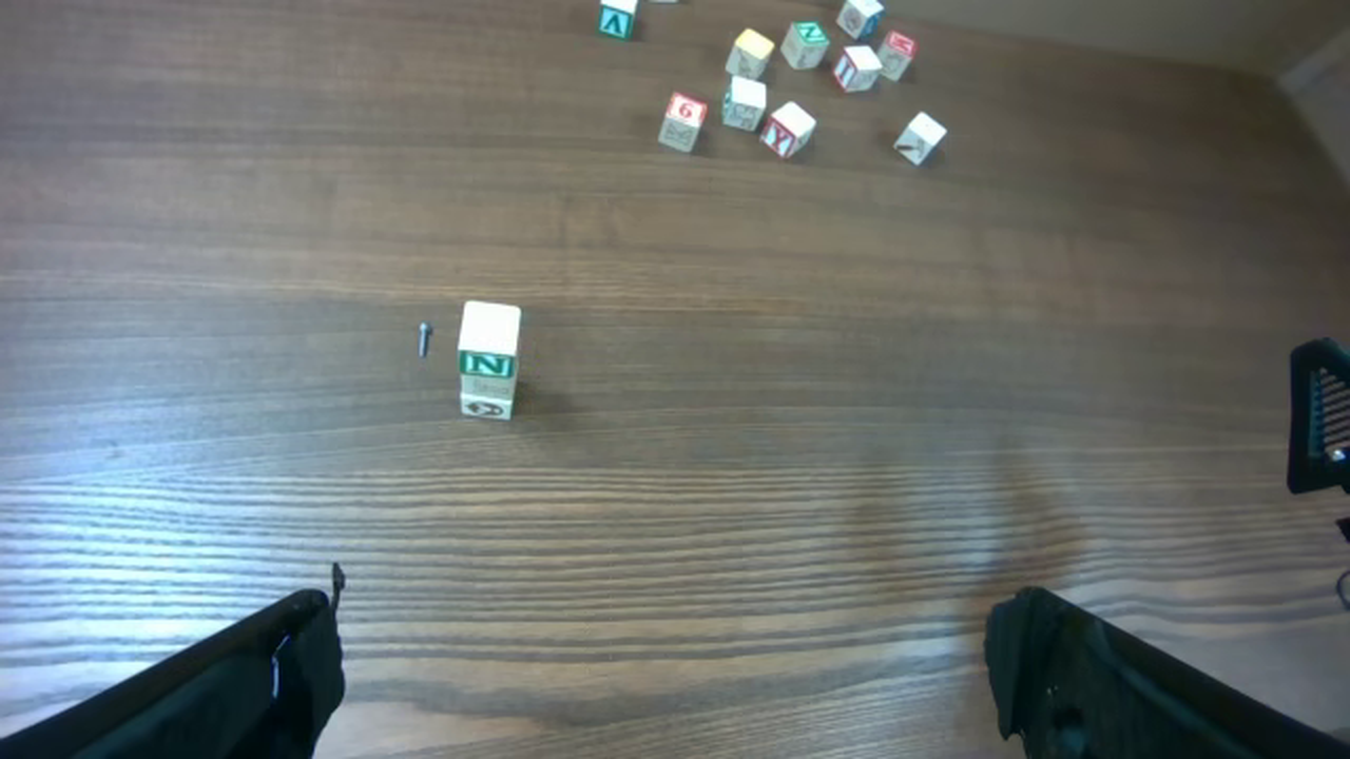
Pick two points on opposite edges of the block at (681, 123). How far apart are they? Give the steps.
Physical size ≈ 4.2 cm
Edge pixels: (674, 148), (690, 98)
Size in pixels = √((690 − 674)² + (148 − 98)²) = 52 px
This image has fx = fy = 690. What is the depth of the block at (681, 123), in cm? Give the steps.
Depth = focal length × physical size / size in pixels = 690 × 4.2 / 52 = 55.7 cm
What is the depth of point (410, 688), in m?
0.36
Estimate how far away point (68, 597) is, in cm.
34.4
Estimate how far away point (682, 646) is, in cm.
41.0
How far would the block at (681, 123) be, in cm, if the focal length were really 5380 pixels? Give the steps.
Depth = focal length × physical size / size in pixels = 5380 × 4.2 / 52 = 434.5 cm
